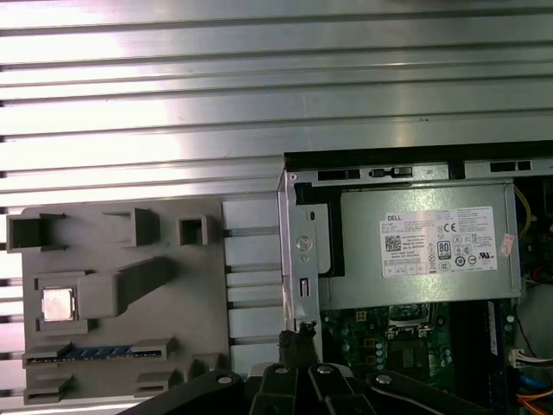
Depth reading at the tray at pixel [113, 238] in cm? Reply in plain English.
The tray at pixel [113, 238] appears at a camera distance of 37.3 cm.
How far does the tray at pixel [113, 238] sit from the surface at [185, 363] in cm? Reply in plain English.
The segment joining the surface at [185, 363] and the tray at pixel [113, 238] has a length of 15.7 cm.
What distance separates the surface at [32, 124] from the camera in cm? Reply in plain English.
The surface at [32, 124] has a depth from the camera of 38.3 cm.
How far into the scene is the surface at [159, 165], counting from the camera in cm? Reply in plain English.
The estimated depth of the surface at [159, 165] from the camera is 38.4 cm.
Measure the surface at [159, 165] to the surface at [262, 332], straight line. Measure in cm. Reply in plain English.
From the surface at [159, 165] to the surface at [262, 332] it is 21.9 cm.
